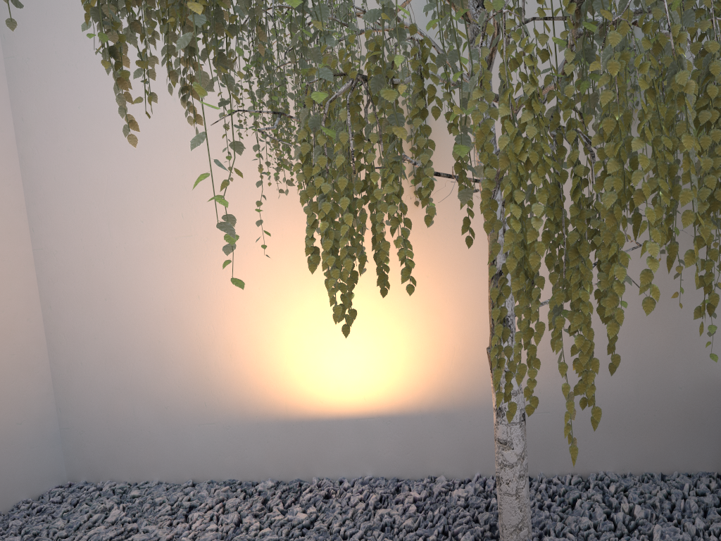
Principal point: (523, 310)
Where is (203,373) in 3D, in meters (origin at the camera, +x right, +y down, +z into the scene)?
(-1.50, 0.29, 2.75)

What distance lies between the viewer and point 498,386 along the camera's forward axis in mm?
1100

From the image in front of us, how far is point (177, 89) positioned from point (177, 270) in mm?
798

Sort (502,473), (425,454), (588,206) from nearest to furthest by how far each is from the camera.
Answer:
(588,206)
(502,473)
(425,454)

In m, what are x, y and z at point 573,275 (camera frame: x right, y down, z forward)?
(0.07, -0.05, 0.92)

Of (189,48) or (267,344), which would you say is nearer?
(189,48)

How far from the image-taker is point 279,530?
2.25m

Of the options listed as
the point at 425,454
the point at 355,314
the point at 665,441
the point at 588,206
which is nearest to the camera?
the point at 588,206

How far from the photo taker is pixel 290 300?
265 centimetres

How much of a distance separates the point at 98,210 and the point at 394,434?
1.74m

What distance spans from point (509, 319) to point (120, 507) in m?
1.97

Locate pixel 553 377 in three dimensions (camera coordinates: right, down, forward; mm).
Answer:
(118, 282, 2502)

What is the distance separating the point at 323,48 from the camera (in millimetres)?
1107

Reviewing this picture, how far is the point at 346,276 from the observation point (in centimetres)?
106

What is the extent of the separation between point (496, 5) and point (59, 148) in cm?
268

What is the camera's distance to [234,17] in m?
1.17

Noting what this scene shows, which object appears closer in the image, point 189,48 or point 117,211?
point 189,48

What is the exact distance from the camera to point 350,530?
2.17 m

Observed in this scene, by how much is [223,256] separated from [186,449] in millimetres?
946

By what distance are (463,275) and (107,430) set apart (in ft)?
6.34

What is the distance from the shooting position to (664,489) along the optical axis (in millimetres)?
2280

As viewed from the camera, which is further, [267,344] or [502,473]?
[267,344]

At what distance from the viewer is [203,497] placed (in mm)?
2631
